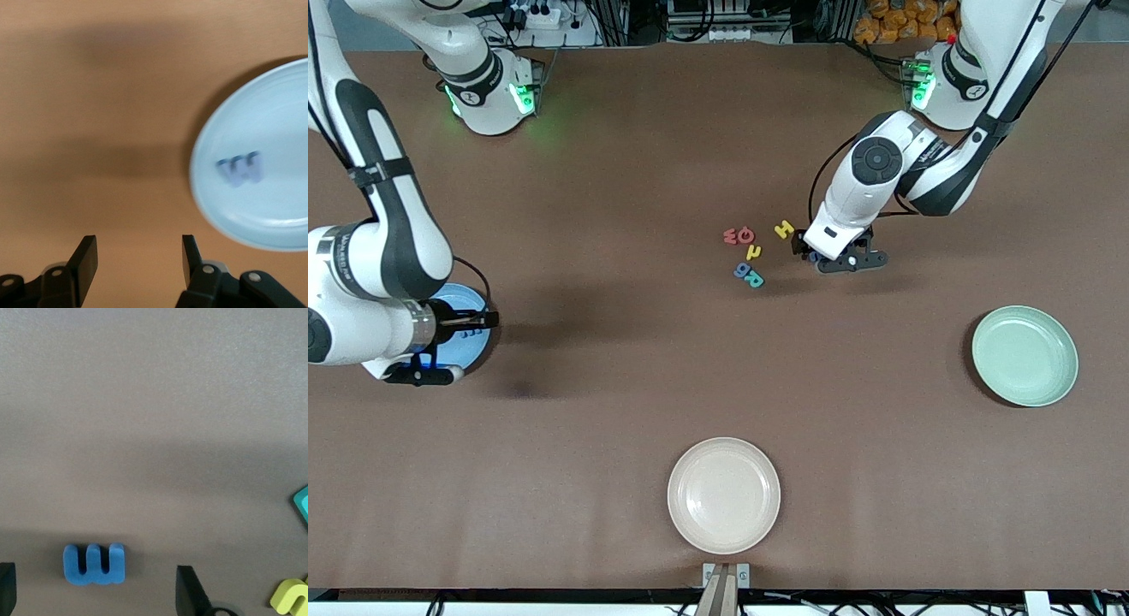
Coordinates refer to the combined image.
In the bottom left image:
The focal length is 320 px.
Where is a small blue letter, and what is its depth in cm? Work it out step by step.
Pixel: (94, 564)
Endpoints: (62, 565), (124, 563)
Apparent size = √((124 - 62)² + (565 - 563)²) = 62 px
True size ≈ 3.7 cm
Depth = focal length × true size / apparent size = 320 × 3.7 / 62 = 19.1 cm
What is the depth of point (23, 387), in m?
0.172
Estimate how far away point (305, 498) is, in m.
0.186
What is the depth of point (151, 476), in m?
0.186
